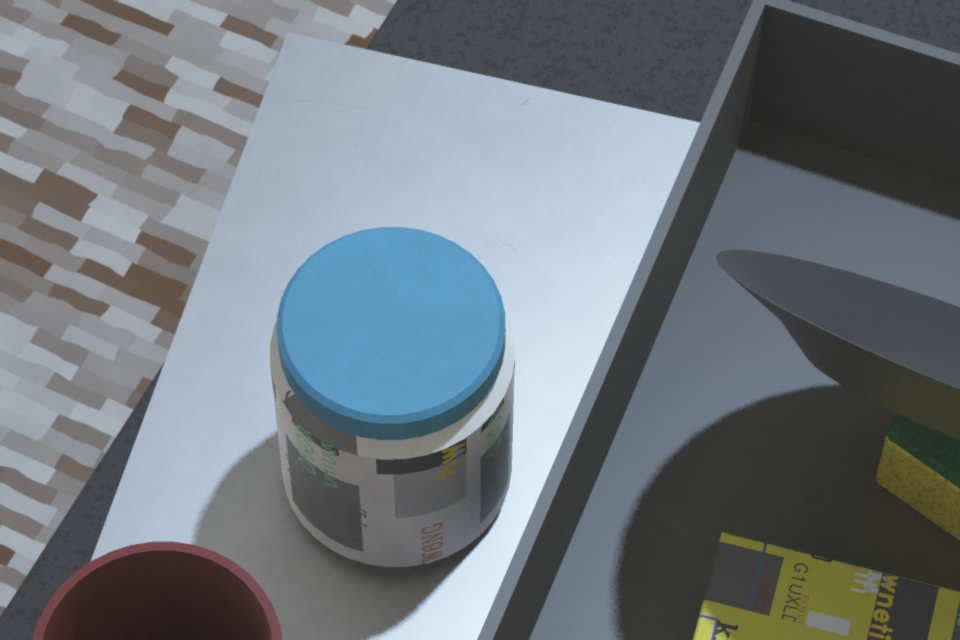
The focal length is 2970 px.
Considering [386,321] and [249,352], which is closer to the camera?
[386,321]

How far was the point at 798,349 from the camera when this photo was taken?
3.521 feet

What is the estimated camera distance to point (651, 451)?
3.450 ft

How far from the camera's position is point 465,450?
96.9 centimetres

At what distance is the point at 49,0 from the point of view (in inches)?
91.17

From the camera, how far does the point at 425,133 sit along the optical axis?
1.12 meters

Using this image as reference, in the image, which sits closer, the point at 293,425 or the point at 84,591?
the point at 84,591

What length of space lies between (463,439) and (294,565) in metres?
0.10

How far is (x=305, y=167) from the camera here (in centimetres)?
111.7

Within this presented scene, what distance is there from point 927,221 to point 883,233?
0.02 meters

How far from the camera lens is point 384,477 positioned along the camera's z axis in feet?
3.17

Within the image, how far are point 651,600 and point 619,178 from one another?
176 mm

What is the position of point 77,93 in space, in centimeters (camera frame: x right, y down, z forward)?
(-30.7, -17.3, 227.0)

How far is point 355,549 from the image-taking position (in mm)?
1018

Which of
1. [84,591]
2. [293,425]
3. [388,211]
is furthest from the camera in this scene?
[388,211]

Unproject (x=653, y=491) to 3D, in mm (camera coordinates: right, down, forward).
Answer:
(61, 60, 1043)

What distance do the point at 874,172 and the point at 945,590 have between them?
0.21m
